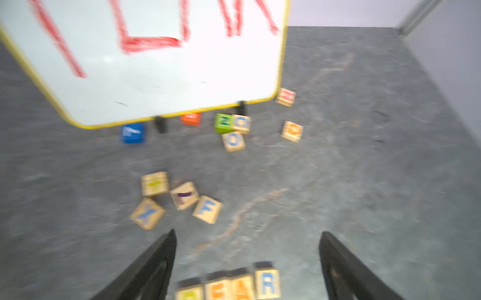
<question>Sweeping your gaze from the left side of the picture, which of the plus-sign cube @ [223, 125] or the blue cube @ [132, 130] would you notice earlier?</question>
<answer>the blue cube</answer>
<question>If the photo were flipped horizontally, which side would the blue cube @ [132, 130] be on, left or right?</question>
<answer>right</answer>
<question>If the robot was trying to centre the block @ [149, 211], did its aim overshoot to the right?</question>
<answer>yes</answer>
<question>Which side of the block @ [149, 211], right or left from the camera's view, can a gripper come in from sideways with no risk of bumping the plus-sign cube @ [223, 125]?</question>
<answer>left</answer>
